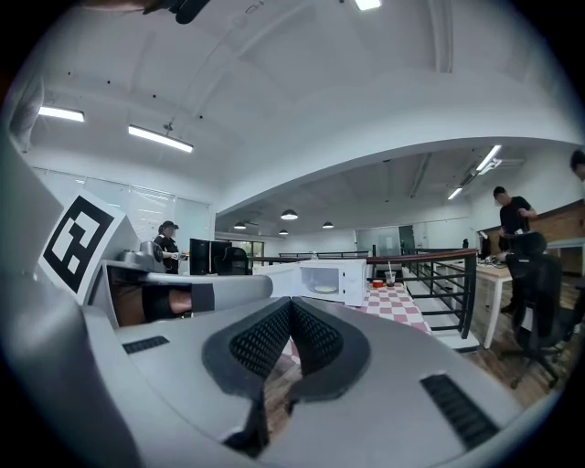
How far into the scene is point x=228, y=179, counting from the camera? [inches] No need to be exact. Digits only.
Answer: 131
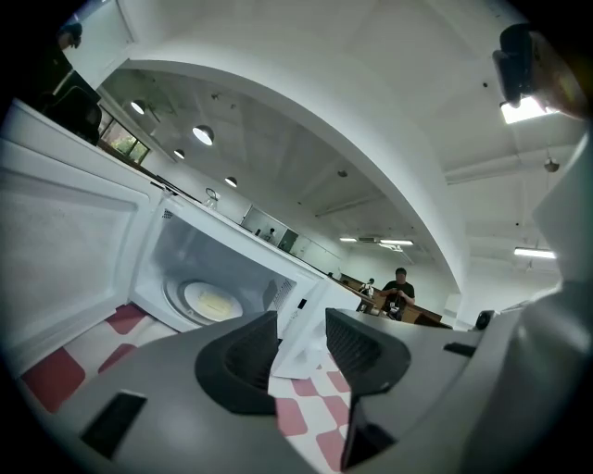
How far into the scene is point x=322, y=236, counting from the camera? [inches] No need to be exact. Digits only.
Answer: 229
